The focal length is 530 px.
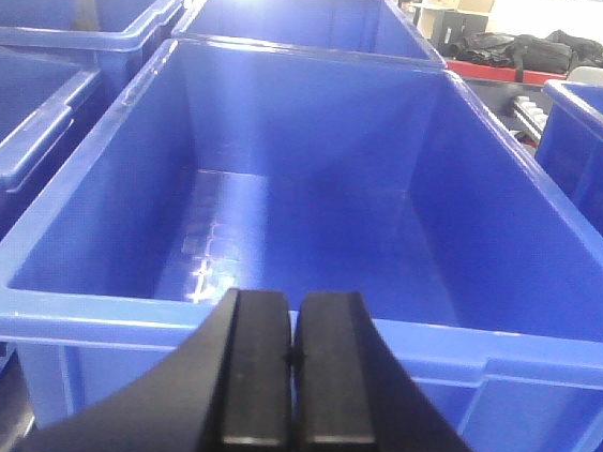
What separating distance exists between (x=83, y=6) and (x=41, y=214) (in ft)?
1.865

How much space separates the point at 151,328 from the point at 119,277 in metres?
0.205

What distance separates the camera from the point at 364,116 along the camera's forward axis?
2.192 ft

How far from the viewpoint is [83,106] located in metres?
0.473

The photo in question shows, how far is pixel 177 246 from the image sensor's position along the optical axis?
21.86 inches

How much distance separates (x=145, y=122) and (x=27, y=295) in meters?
0.270

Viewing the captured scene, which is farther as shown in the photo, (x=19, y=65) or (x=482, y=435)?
(x=19, y=65)

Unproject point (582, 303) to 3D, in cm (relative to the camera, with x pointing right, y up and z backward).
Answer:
(17.7, -4.9, -34.5)

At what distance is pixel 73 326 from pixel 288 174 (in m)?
0.493

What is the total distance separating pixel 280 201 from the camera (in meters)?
0.661

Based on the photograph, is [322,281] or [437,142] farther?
[437,142]

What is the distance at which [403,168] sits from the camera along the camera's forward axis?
70.6cm

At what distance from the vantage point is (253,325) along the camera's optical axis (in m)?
0.110

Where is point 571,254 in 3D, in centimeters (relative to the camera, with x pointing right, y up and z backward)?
(17.9, -1.9, -36.2)

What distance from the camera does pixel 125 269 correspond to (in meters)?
0.444

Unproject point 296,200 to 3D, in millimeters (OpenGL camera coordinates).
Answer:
(-7, 32, -669)

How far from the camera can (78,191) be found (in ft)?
1.073

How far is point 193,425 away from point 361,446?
0.023 metres

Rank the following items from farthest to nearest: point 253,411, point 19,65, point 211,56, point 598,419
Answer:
point 211,56, point 19,65, point 598,419, point 253,411

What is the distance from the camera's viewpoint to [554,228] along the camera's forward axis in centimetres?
38.3

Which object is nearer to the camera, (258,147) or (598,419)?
(598,419)

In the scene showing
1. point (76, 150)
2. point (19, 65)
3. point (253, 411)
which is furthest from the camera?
point (19, 65)

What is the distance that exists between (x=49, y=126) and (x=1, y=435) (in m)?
0.219
